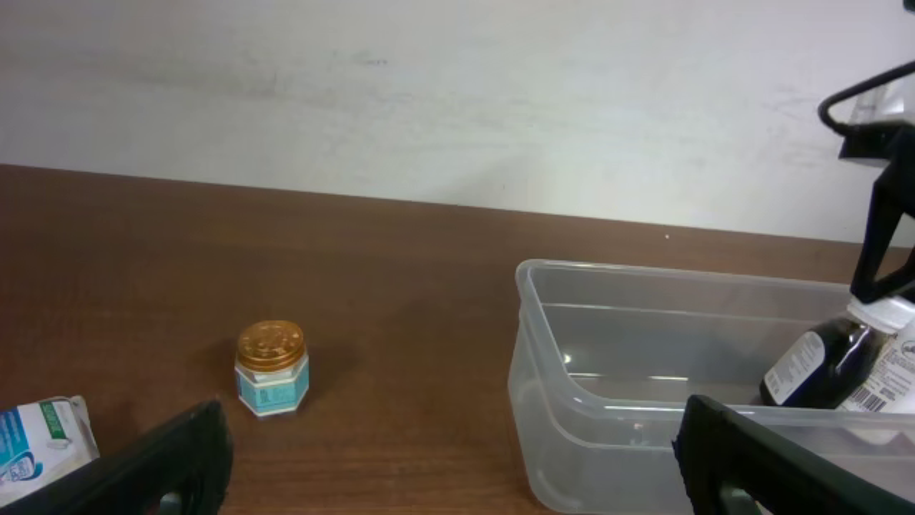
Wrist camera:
Query: A puck slides from the bottle at (824, 366) horizontally toward the right border of the image. Will it go over the image's central vertical line?
Result: No.
Query: If you average the pixel positions of the jar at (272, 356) and the bottle at (824, 366), is the result to the right or left of the bottle at (824, 366)?
Result: Left.
Query: Where should a highlight box go to cover the jar, left or right?
Result: Left.
